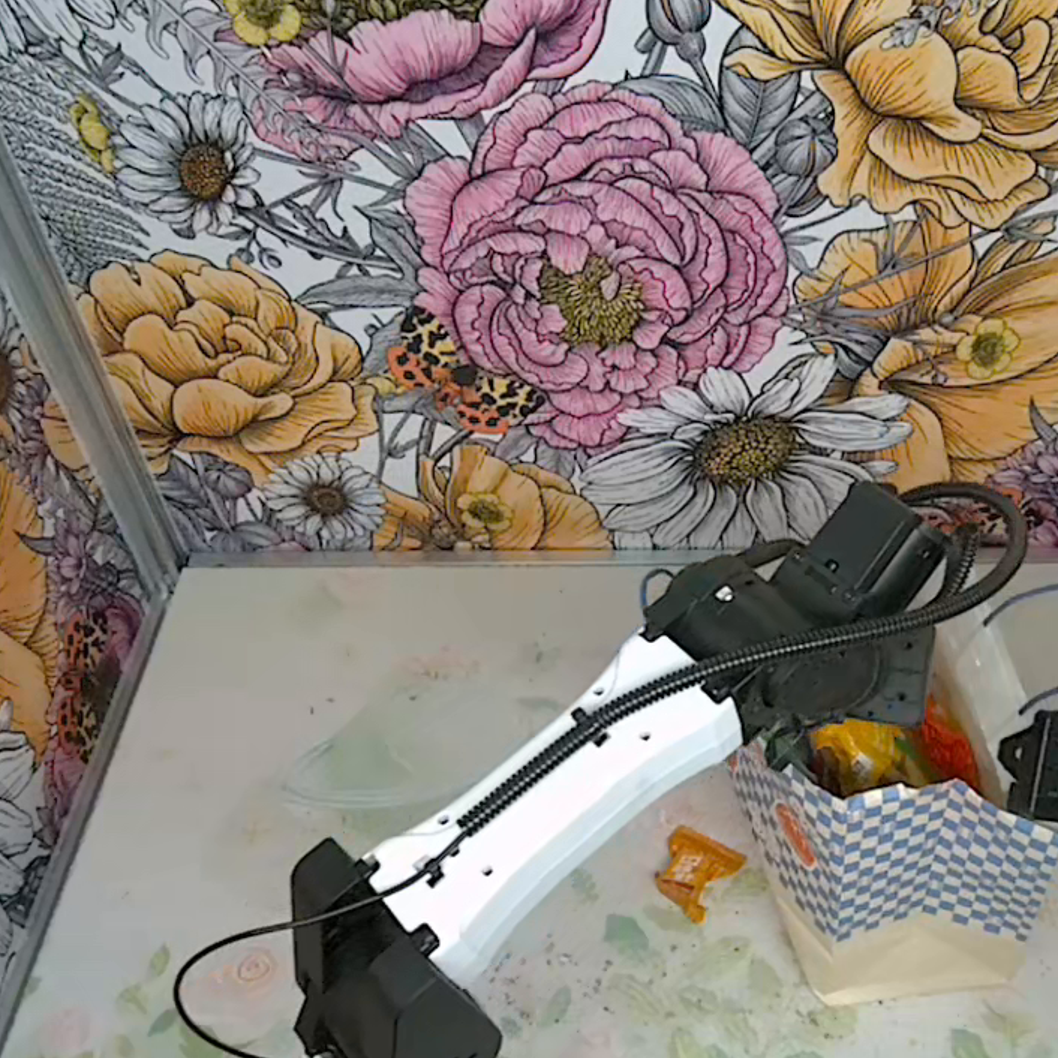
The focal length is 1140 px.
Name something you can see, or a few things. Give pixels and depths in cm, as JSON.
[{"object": "small orange candy packet", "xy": [696, 860], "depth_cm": 97.9}, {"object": "red snack packet", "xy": [946, 748], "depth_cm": 91.8}, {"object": "blue checkered paper bag", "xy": [913, 890], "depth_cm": 83.1}]
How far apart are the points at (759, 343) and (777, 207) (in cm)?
13.3
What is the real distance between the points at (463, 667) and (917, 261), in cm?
57.4
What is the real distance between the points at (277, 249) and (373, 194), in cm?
10.3
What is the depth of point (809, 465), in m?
1.181
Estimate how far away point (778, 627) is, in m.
0.542
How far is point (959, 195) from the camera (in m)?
0.966
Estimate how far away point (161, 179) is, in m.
0.937
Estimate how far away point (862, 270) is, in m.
1.017
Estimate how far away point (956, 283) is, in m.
1.031
